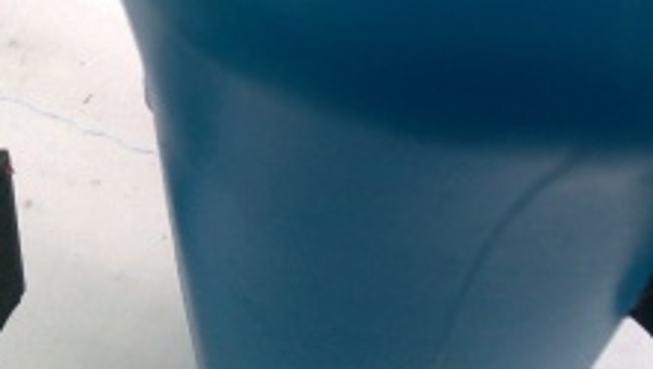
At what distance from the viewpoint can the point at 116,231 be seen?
0.197 meters

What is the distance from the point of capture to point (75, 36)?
0.818 feet

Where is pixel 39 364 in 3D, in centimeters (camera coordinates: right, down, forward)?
(-7.8, 4.9, 17.0)

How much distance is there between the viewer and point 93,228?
0.197m

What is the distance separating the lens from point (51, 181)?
0.676ft

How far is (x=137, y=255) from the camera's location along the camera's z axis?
0.632 feet

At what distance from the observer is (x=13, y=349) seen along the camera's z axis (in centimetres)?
17.1

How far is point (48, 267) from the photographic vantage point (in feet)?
0.615

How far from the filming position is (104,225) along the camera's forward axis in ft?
0.648

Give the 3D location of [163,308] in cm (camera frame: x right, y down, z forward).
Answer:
(-4.7, 3.5, 18.3)

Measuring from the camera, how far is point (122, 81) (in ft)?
0.775

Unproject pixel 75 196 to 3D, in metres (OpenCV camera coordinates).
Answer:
(-0.082, 0.004, 0.203)
